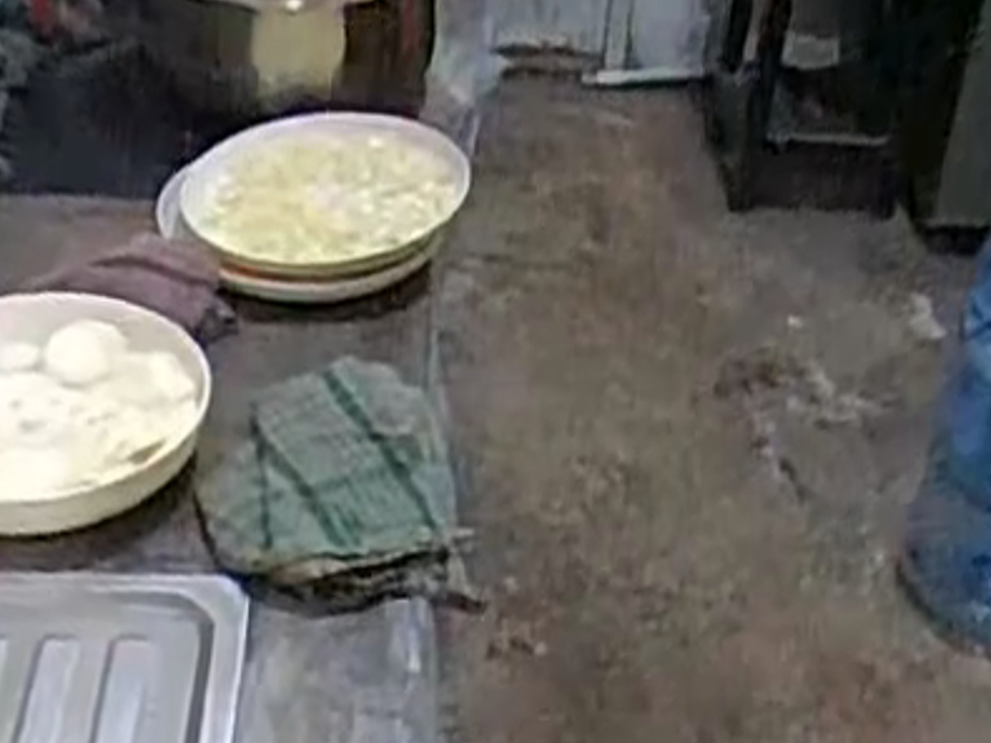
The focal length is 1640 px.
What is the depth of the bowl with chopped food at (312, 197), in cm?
104.2
